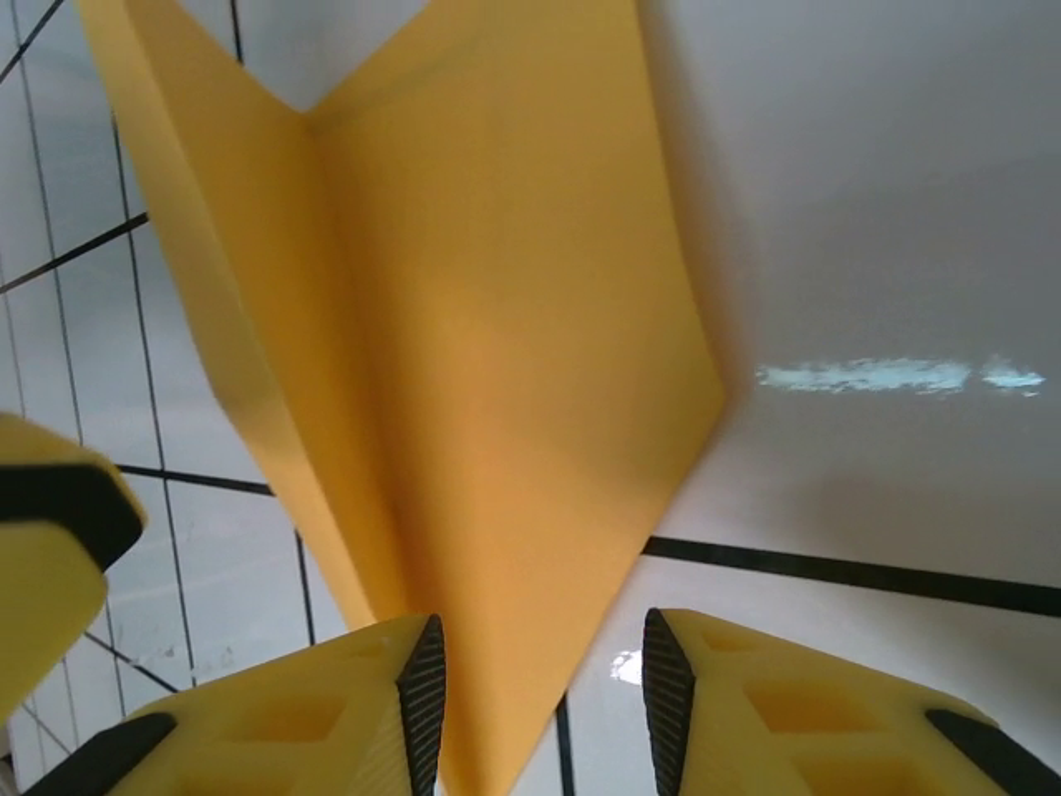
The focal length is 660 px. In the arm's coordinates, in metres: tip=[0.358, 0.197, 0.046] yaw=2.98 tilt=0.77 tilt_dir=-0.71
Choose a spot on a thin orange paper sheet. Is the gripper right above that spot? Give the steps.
Thin orange paper sheet: pixel (433, 281)
Going straight down, the gripper lands at: (668, 574)
Error right in the picture ≈ -0.058 m
Error up in the picture ≈ 0.058 m
Picture right, in the arm's axes = (cos(yaw), sin(yaw)) = (cos(2.98), sin(2.98)) = (-0.987, 0.161)
Picture up, in the arm's axes = (-sin(yaw), cos(yaw)) = (-0.161, -0.987)
Move = error right * picture right + error up * picture up = -0.058 * (-0.987, 0.161) + 0.058 * (-0.161, -0.987) = (0.048, -0.067) m
New position = tip + move = (0.358, 0.197) + (0.048, -0.067) = (0.406, 0.130) m
Distance to move = sqrt(0.048^2 + (-0.067)^2) = 0.082 m
Lined up (within 0.02 m)? 0.082 >= 0.02, so no
